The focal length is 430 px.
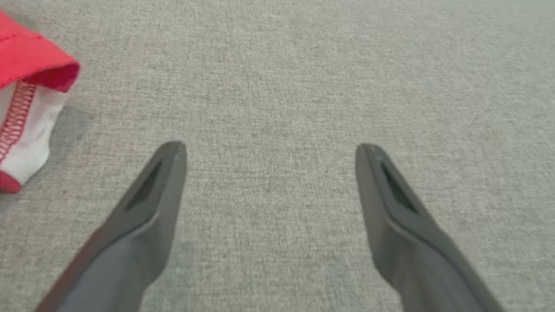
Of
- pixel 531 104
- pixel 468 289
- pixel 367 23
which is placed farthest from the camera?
pixel 367 23

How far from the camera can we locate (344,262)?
0.135 metres

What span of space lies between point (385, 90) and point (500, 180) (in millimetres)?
63

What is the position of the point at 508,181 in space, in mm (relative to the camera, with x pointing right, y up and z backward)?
(94, -10, -175)

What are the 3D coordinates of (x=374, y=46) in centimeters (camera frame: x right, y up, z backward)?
(5.3, 6.1, -23.1)

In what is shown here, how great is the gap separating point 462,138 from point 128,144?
0.140 meters

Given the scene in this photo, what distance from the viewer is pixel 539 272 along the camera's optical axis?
148 millimetres

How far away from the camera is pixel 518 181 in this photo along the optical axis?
17.6 cm

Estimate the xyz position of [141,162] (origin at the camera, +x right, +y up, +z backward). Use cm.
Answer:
(-4.7, -0.2, -14.4)

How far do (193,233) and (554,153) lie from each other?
16.6cm

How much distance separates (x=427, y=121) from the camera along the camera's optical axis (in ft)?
0.630

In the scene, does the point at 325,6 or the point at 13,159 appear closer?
the point at 13,159

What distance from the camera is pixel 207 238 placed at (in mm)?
130

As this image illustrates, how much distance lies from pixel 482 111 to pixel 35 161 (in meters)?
0.194

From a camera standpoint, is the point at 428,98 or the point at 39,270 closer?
the point at 39,270

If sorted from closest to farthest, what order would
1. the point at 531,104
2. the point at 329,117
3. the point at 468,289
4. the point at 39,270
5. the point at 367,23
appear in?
1. the point at 468,289
2. the point at 39,270
3. the point at 329,117
4. the point at 531,104
5. the point at 367,23

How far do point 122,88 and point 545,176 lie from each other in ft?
0.592

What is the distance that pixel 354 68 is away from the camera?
0.210 m

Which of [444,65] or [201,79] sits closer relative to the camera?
[201,79]

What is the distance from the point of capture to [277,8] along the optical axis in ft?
0.800

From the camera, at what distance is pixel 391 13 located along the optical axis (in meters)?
0.271

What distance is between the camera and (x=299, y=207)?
0.146 m

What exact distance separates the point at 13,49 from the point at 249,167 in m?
0.083
